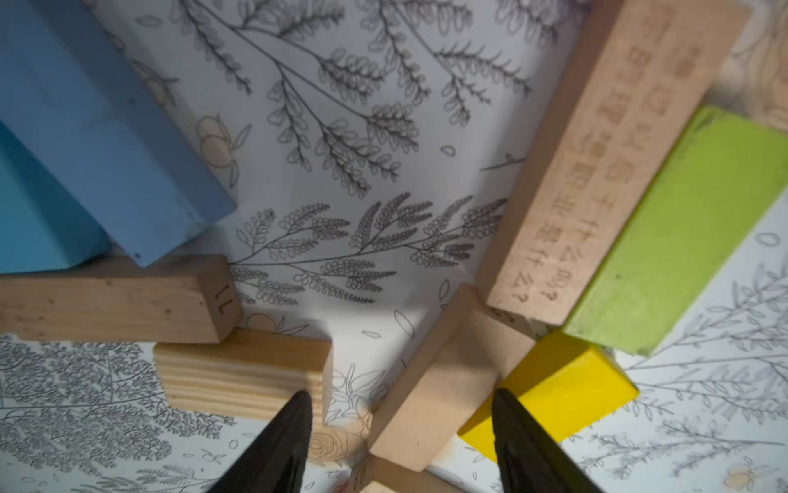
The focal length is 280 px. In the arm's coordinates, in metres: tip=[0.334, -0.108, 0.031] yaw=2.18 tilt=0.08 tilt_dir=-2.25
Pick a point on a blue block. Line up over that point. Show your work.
Blue block: pixel (80, 111)
Going straight down, the gripper lands at: (398, 383)
Error right in the image ≈ -0.075 m
Error up in the image ≈ 0.085 m
Image right, in the arm's axes = (cos(yaw), sin(yaw)) = (cos(2.18), sin(2.18)) = (-0.572, 0.820)
Image up, in the arm's axes = (-sin(yaw), cos(yaw)) = (-0.820, -0.572)
Move = error right × image right + error up × image up = -0.075 × (-0.572, 0.820) + 0.085 × (-0.820, -0.572) = (-0.027, -0.110) m
Goal = tip + move = (0.334, -0.108) + (-0.027, -0.110) = (0.307, -0.218) m
Distance to move = √((-0.027)² + (-0.110)²) = 0.113 m
Lined up already (within 0.02 m)? 0.113 ≥ 0.02, so no
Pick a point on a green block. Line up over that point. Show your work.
Green block: pixel (720, 178)
Going straight down, the gripper lands at: (398, 383)
Error right in the image ≈ 0.075 m
Error up in the image ≈ 0.071 m
Image right, in the arm's axes = (cos(yaw), sin(yaw)) = (cos(2.18), sin(2.18)) = (-0.572, 0.820)
Image up, in the arm's axes = (-sin(yaw), cos(yaw)) = (-0.820, -0.572)
Move = error right × image right + error up × image up = 0.075 × (-0.572, 0.820) + 0.071 × (-0.820, -0.572) = (-0.101, 0.021) m
Goal = tip + move = (0.334, -0.108) + (-0.101, 0.021) = (0.233, -0.087) m
Distance to move = √((-0.101)² + 0.021²) = 0.103 m
Lined up already (within 0.02 m)? 0.103 ≥ 0.02, so no
